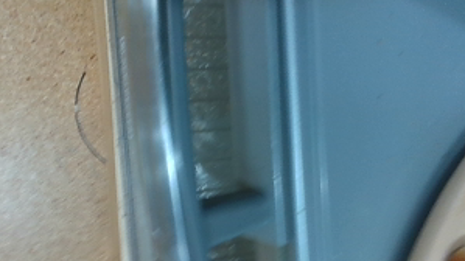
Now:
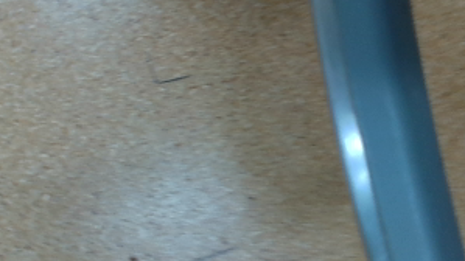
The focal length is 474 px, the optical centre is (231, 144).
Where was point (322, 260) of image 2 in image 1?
out of view
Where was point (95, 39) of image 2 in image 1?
out of view
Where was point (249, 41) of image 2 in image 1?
out of view
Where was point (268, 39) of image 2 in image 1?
out of view
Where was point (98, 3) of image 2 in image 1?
out of view
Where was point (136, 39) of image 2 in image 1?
out of view
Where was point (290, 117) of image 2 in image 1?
out of view
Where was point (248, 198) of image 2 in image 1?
out of view
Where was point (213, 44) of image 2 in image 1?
out of view
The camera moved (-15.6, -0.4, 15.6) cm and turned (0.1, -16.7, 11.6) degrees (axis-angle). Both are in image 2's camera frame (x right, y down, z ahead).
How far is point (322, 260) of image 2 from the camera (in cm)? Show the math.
In image 1: out of view, so can't triangulate
Depth ≈ 23.3 cm
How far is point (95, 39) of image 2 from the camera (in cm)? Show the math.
In image 1: out of view, so can't triangulate
Depth ≈ 21.8 cm
